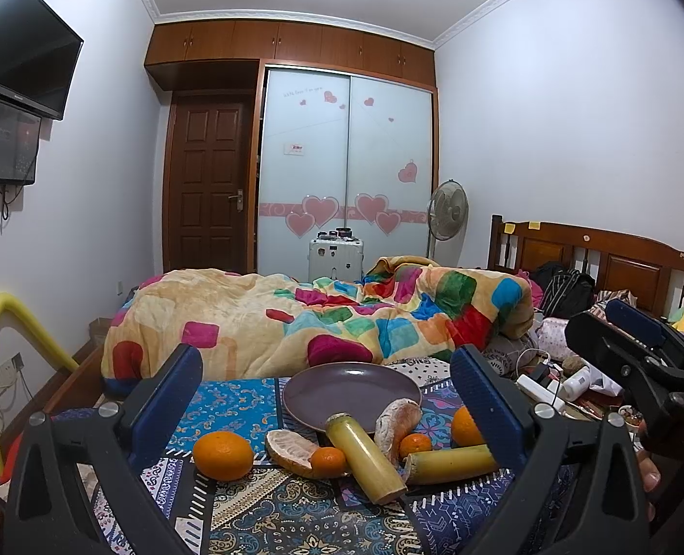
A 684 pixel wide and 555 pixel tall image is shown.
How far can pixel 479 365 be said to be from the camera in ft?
0.309

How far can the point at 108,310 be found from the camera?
1560 millimetres

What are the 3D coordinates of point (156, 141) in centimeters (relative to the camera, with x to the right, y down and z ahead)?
(-177.6, -129.7, 224.5)

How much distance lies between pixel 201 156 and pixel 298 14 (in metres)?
1.595

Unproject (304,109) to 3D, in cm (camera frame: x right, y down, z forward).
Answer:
(-28.3, -130.1, 204.6)

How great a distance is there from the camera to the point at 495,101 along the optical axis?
5.212 feet

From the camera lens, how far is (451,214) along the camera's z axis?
1944mm

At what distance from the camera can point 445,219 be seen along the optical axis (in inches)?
76.46

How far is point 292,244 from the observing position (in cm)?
224.8

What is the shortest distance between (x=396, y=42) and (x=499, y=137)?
1357mm

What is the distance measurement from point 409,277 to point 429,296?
0.489 ft

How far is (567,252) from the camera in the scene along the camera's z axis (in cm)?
119.8

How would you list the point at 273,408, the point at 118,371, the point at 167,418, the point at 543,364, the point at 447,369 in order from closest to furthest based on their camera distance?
the point at 167,418 → the point at 273,408 → the point at 447,369 → the point at 118,371 → the point at 543,364

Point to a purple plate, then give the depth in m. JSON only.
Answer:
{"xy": [351, 388], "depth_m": 0.438}

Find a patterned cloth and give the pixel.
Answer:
[277,522]

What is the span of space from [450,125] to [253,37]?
1.782 m

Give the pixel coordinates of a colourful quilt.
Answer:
[326,317]

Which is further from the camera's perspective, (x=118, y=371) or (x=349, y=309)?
(x=349, y=309)

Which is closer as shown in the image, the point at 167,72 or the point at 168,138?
the point at 167,72

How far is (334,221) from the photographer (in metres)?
2.286
